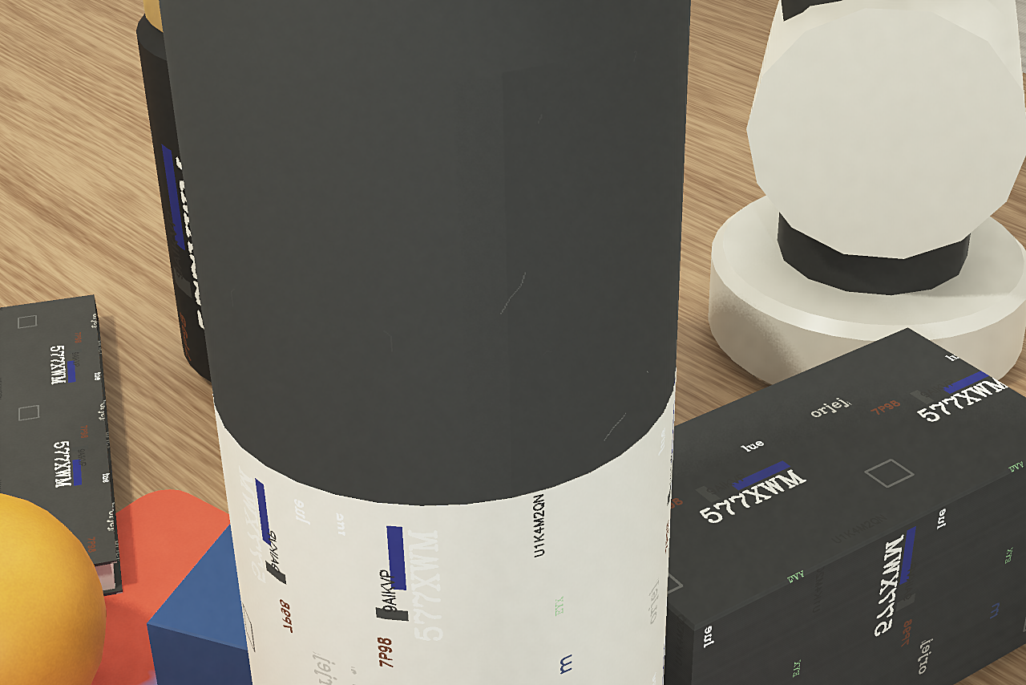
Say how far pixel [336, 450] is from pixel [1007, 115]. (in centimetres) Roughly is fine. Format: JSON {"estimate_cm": 31}
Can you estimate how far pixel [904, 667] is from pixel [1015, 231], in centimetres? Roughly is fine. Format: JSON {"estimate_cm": 30}
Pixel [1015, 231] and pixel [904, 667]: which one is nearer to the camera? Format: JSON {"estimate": "pixel [904, 667]"}
